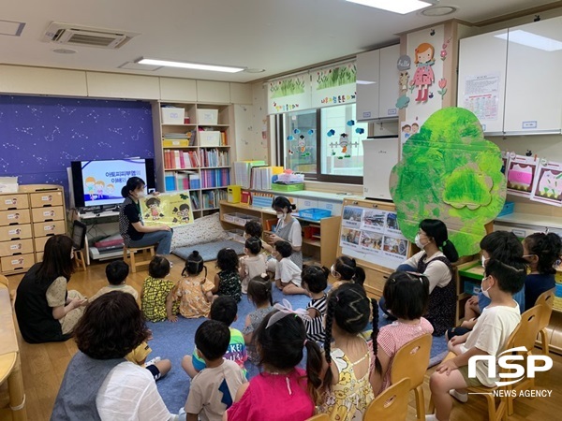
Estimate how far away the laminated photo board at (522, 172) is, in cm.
325.0
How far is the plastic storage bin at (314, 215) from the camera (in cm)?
473.0
